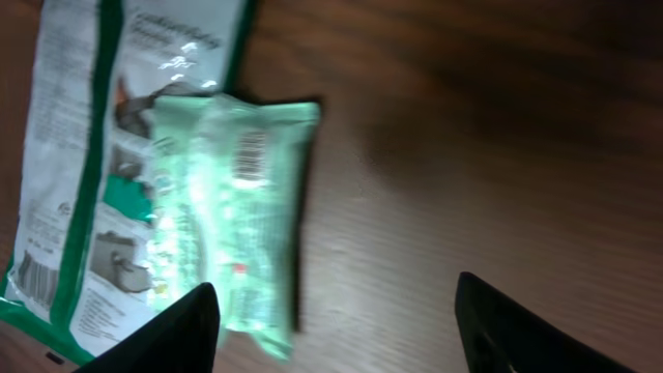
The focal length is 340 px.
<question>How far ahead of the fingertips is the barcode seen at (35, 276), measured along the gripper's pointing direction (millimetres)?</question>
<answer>107 mm</answer>
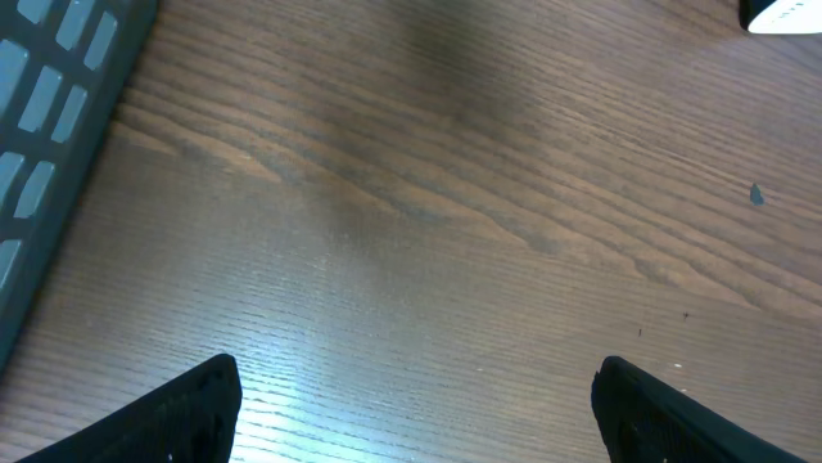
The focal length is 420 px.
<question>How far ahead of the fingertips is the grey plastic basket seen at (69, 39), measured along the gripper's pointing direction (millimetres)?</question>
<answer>112 mm</answer>
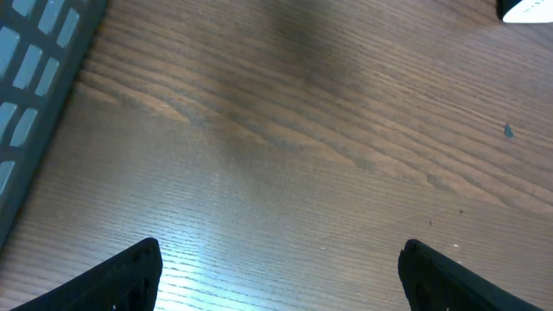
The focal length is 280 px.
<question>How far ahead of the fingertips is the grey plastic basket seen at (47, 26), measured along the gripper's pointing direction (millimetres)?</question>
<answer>112 mm</answer>
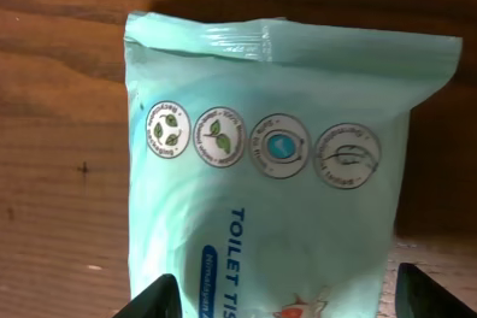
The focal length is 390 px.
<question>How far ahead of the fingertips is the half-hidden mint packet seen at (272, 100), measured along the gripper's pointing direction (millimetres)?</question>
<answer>15 mm</answer>
